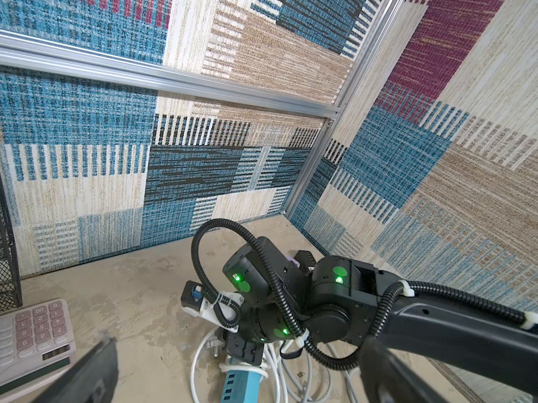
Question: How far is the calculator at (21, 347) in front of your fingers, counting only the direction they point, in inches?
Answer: Still 7.0 inches.

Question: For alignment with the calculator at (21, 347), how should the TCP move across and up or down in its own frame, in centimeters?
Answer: You'd move 32.5 centimeters left and 25.1 centimeters down.

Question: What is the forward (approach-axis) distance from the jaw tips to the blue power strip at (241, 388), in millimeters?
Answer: Something like 148 millimeters.

